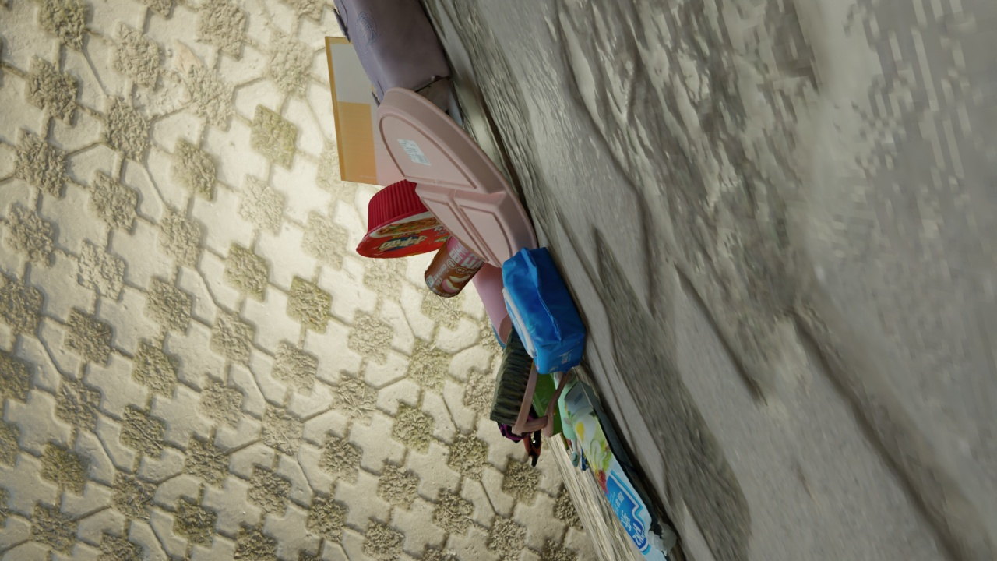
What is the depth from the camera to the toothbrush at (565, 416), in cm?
92.3
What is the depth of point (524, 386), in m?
0.709
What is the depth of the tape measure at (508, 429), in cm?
102.3
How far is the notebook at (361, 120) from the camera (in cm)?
98.0
